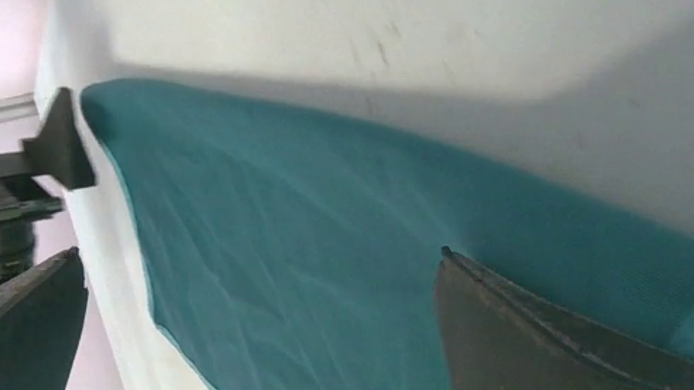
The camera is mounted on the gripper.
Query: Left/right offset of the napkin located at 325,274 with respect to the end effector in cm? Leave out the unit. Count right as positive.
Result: +2.7
